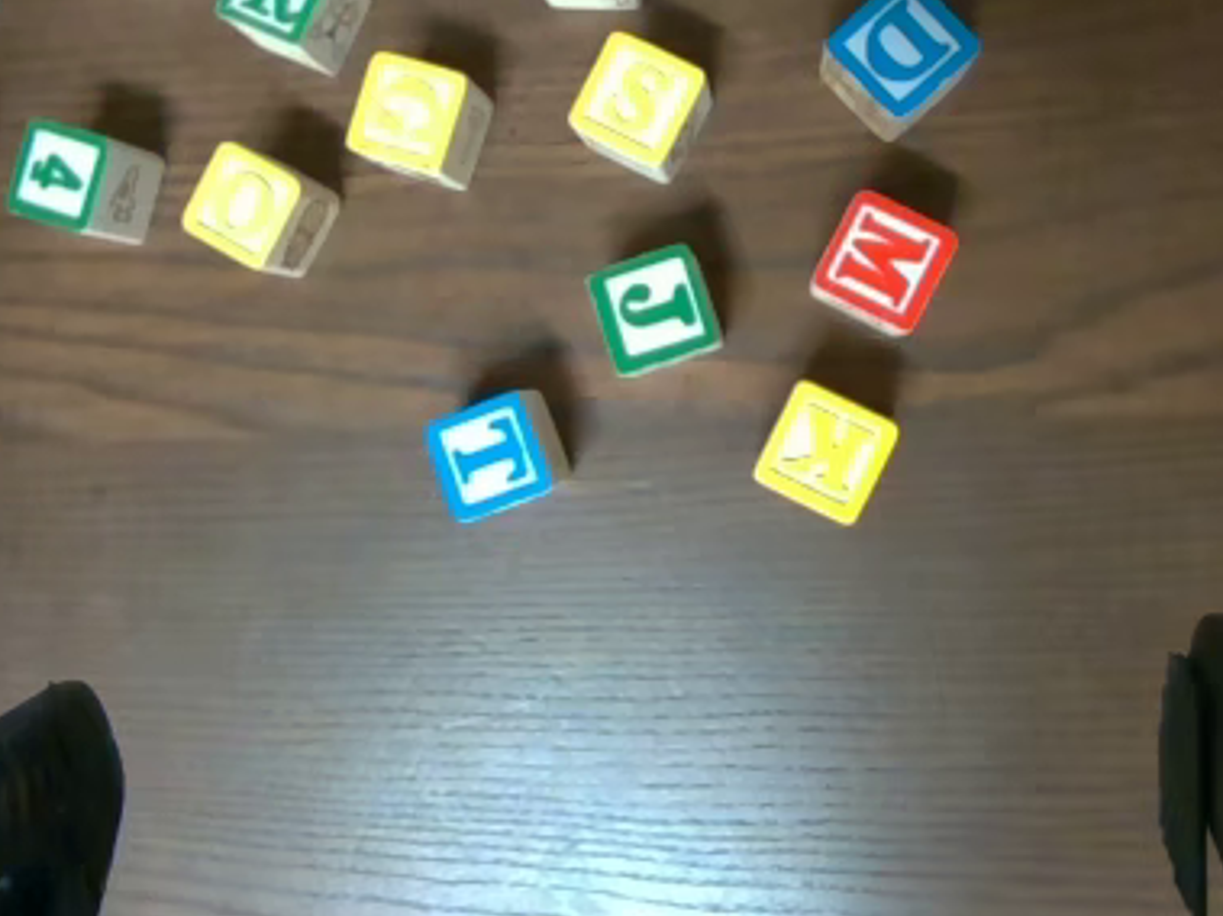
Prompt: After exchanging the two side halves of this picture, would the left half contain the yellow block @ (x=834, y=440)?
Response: Yes

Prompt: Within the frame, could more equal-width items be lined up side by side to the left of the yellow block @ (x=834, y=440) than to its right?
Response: Yes

